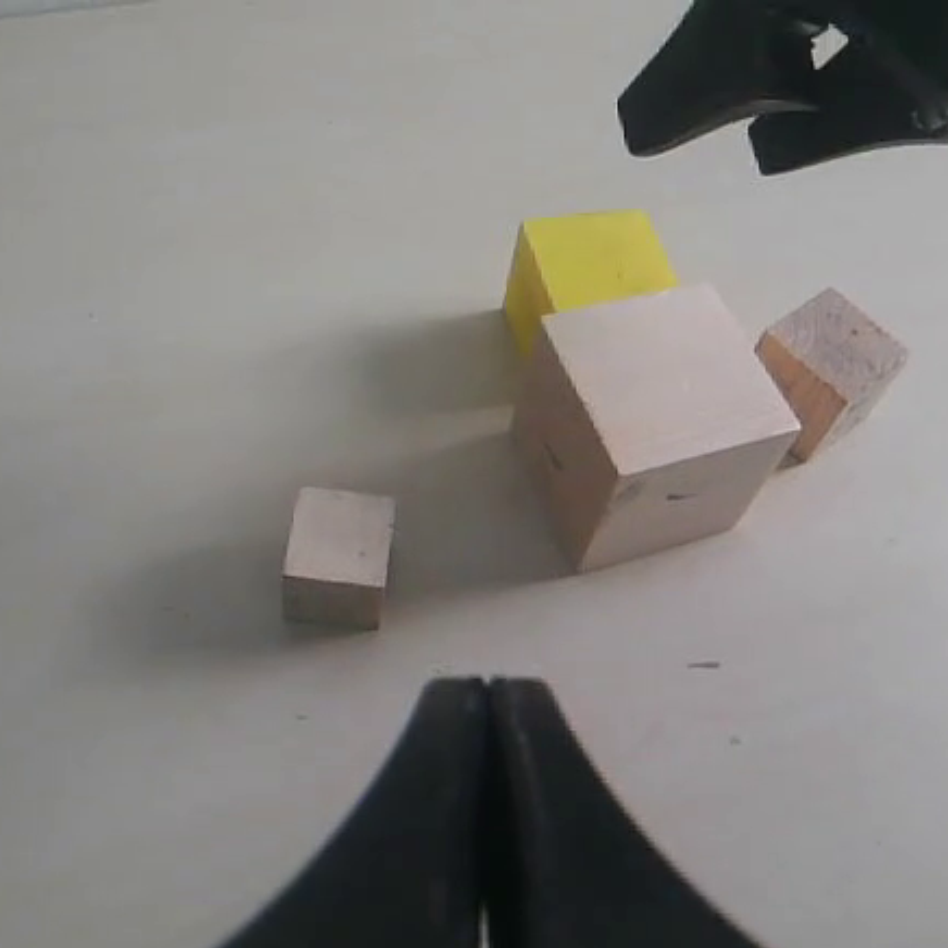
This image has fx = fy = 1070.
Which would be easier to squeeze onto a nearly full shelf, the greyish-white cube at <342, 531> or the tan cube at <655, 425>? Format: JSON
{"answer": "the greyish-white cube"}
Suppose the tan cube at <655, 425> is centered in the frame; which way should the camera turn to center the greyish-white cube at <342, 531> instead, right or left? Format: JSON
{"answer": "left"}
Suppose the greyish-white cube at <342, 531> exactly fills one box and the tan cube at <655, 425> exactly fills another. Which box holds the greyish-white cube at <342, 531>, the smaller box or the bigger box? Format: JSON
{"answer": "the smaller box"}
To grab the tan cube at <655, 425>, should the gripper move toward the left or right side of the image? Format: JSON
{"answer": "right"}
